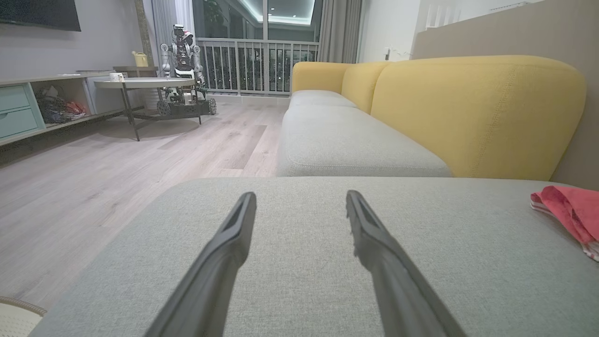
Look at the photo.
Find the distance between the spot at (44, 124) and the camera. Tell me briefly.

Around 1549 millimetres.

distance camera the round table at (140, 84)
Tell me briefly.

It's roughly 1739 millimetres from the lens.

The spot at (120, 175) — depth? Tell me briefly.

Roughly 1282 millimetres.

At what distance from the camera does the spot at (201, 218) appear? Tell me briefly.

371 millimetres, roughly.

